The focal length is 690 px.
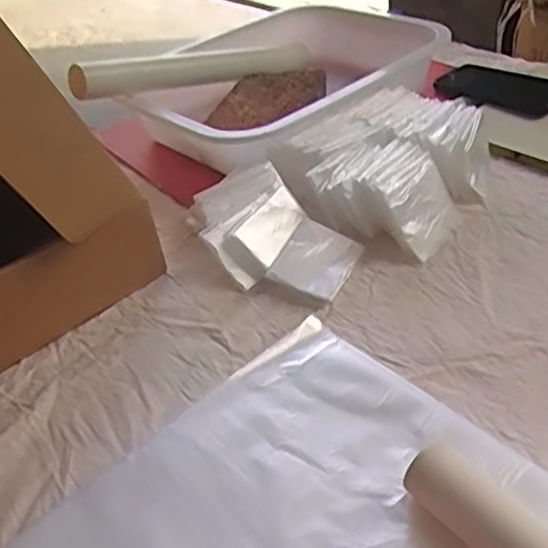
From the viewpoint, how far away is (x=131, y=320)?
1.984 feet

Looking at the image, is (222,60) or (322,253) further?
(222,60)

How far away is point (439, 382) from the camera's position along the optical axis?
20.30 inches

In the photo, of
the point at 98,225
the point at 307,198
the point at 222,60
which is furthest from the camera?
the point at 222,60

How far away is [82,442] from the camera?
0.513 meters

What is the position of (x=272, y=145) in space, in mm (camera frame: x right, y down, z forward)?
(-1, -132, 704)

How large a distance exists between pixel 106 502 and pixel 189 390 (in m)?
0.113

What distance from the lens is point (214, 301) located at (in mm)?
611

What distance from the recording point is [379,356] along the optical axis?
540 millimetres

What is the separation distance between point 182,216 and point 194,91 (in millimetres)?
237

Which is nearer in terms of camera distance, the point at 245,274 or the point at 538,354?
the point at 538,354

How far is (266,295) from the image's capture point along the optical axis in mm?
610

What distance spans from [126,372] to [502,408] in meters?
0.288

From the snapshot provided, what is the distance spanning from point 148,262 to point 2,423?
186 mm

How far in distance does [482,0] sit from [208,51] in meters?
1.228

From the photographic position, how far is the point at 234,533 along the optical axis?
1.403 feet

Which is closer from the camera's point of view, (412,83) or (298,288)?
(298,288)

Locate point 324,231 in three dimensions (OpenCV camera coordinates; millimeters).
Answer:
(47, -40, 641)

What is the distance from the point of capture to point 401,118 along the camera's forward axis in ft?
2.360

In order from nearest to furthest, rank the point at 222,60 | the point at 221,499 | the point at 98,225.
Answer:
1. the point at 221,499
2. the point at 98,225
3. the point at 222,60

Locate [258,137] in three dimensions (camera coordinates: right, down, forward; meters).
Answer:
(-0.016, -0.140, 0.702)

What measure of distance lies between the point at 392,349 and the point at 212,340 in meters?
0.149

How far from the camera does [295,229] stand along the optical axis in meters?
0.644
